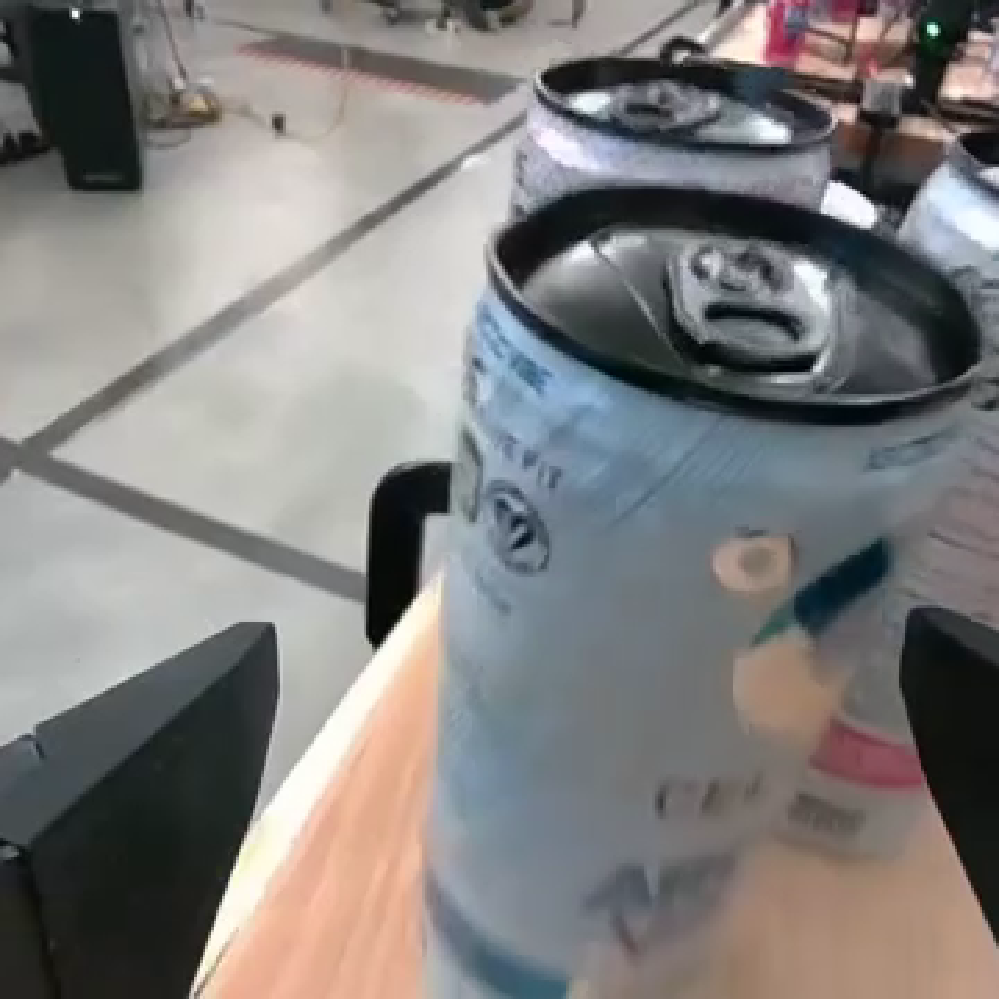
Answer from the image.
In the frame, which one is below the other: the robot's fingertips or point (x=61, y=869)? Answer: Point (x=61, y=869)
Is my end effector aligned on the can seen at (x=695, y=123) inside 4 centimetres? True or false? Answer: False
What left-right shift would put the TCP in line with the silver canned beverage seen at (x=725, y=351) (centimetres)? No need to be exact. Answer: Right: 1 centimetre
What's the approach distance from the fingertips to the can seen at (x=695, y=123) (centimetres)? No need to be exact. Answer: 6 centimetres
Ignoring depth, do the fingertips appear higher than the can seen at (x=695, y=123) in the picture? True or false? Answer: False
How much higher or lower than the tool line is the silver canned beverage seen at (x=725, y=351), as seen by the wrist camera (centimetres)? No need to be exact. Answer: Up: 4 centimetres
